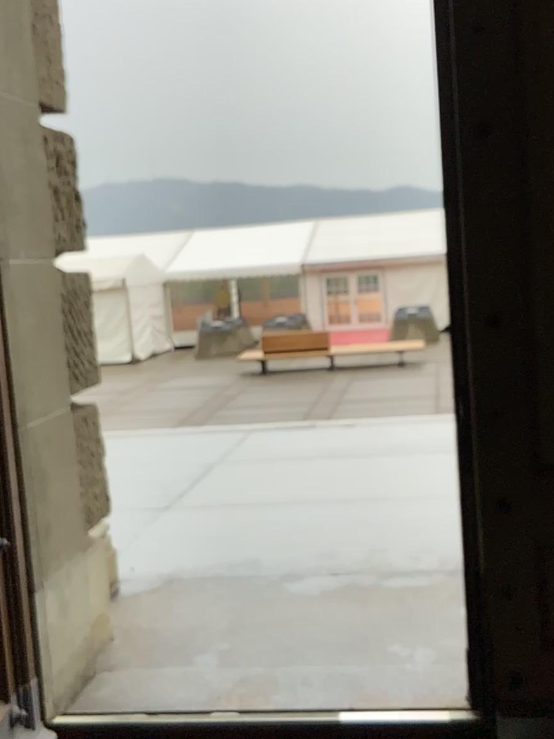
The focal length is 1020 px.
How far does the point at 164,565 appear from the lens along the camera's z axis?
15.9ft

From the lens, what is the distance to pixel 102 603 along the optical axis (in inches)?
159

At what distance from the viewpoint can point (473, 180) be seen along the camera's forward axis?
9.10ft

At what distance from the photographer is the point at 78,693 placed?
342cm

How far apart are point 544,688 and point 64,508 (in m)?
1.72

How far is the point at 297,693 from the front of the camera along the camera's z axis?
3268 millimetres

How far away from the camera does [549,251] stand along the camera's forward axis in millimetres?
2779

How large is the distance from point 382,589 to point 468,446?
1.50 meters

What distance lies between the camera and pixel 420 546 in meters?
4.81

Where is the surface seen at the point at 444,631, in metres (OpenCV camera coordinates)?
(0.61, 0.96, 3.71)

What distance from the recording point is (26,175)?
10.7ft

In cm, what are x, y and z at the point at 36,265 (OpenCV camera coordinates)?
(-78, -33, 331)

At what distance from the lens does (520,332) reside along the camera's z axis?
2.82 m

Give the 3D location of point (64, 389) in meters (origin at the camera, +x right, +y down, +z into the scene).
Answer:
(-0.75, 0.07, 3.62)
